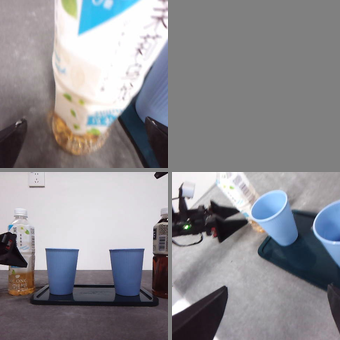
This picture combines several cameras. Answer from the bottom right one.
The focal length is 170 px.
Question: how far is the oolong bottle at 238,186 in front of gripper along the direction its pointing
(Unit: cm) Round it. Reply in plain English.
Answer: In the gripper's forward direction, the gap from the tips to the oolong bottle at 238,186 measures 29 cm.

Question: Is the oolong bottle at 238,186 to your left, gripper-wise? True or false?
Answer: True

